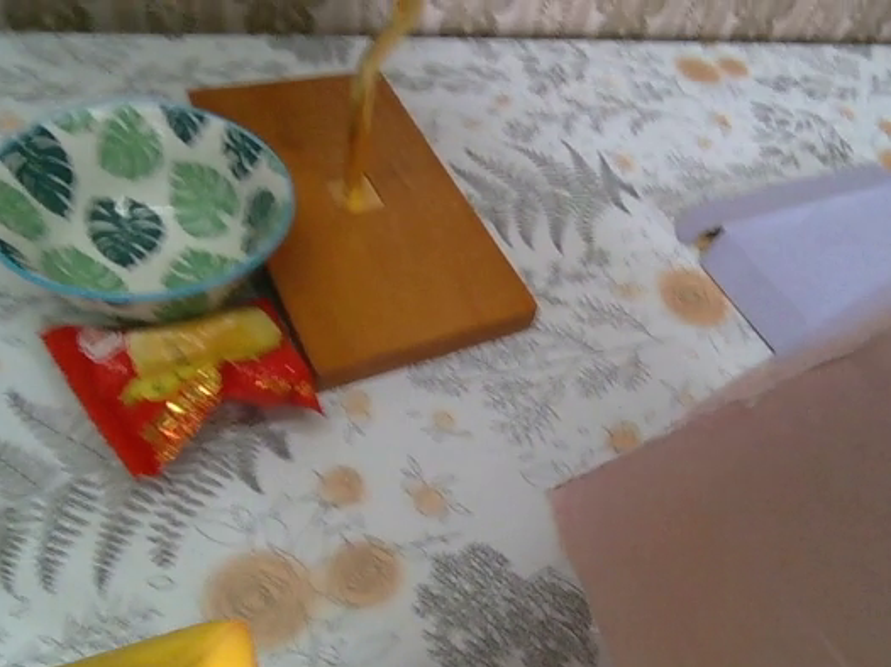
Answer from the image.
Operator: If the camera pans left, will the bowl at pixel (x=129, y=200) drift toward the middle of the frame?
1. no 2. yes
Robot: 2
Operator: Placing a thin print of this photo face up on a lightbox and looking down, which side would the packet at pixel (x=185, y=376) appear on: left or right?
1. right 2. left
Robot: 2
